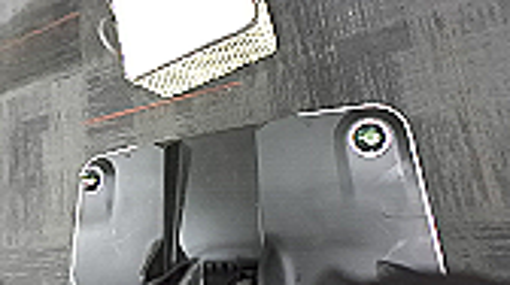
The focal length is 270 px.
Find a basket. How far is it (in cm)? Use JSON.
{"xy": [189, 37], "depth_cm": 62.9}
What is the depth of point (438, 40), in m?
0.60
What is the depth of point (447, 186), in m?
0.57
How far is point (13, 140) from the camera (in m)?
1.11
